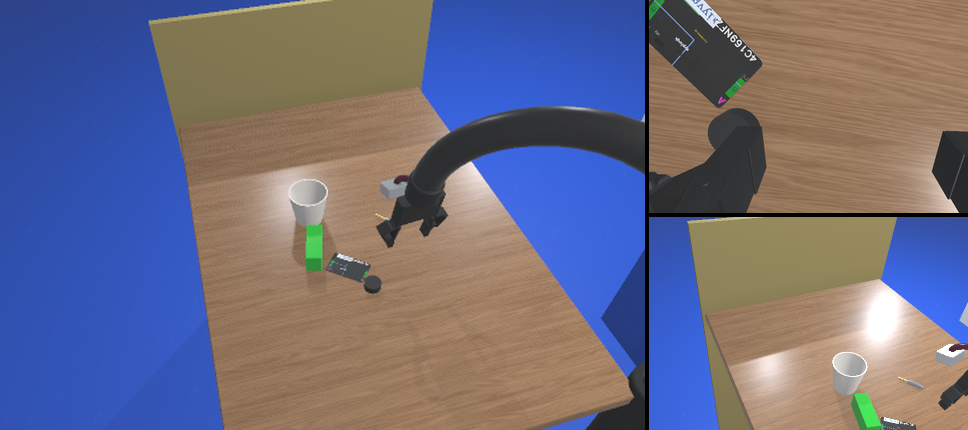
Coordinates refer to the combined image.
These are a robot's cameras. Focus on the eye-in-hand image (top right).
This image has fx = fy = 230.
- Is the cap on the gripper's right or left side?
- From the hand's current position, the cap is to the left.
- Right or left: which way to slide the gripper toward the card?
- From the hand's current position, the card is to the left.
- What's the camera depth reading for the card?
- The scene depth at the card is 0.174 m.
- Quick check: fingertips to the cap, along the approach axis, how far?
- In the pointing direction, the distance still to close between the jaws and the cap is 0.071 m.
